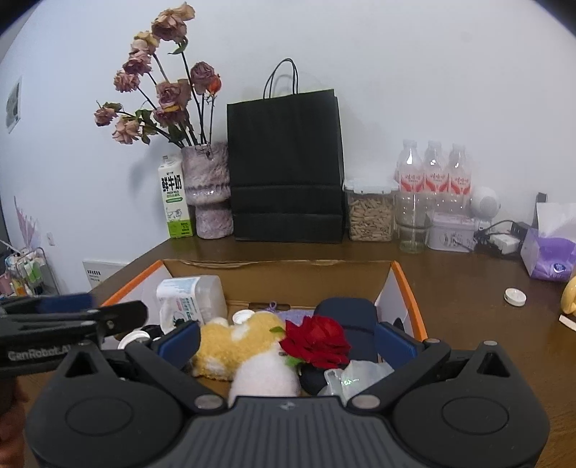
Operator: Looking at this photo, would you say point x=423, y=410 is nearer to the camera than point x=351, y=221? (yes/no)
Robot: yes
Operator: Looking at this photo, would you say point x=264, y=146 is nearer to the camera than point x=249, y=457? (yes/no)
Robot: no
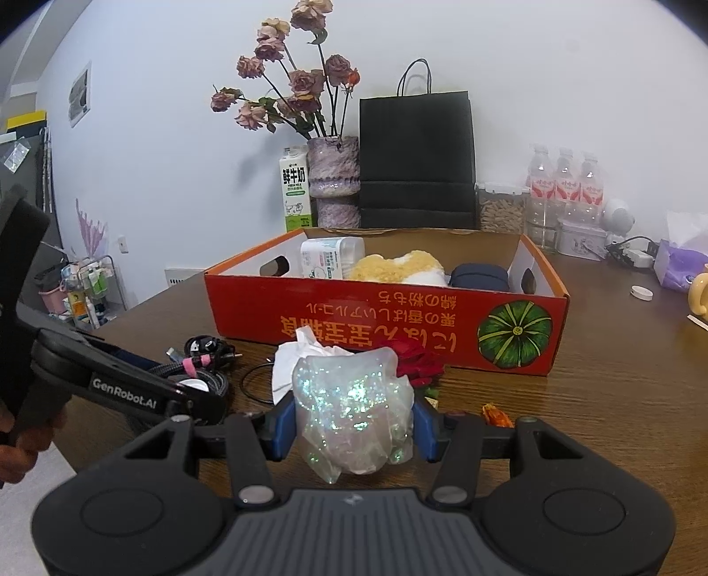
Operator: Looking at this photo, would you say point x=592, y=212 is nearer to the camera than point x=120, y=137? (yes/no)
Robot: yes
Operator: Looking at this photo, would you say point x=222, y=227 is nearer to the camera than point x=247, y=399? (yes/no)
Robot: no
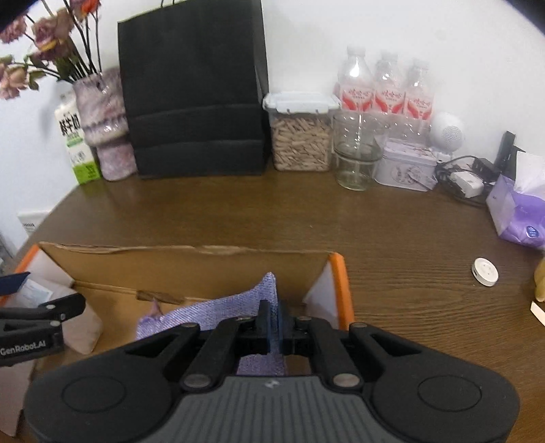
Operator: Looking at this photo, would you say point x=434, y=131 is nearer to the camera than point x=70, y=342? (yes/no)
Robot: no
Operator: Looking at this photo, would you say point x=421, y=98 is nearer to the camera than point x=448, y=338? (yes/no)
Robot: no
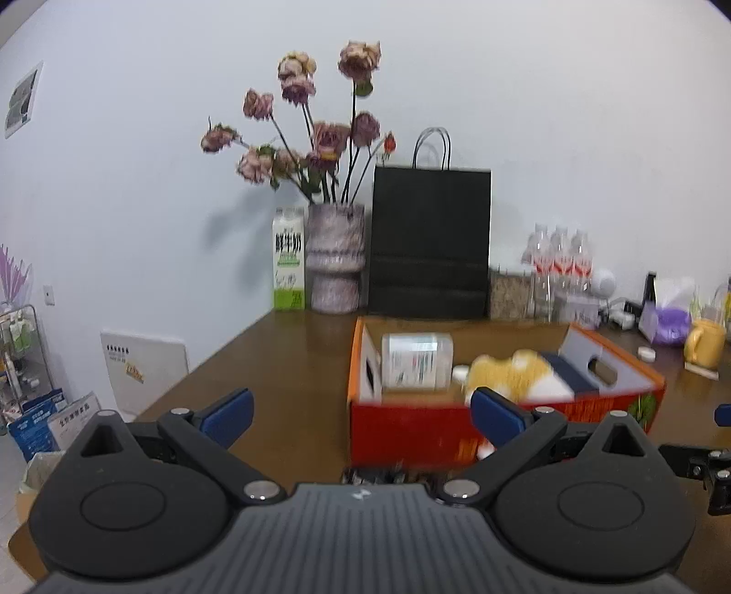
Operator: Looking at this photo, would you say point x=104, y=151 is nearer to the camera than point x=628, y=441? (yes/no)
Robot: no
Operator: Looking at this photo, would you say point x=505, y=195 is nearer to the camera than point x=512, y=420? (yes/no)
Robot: no
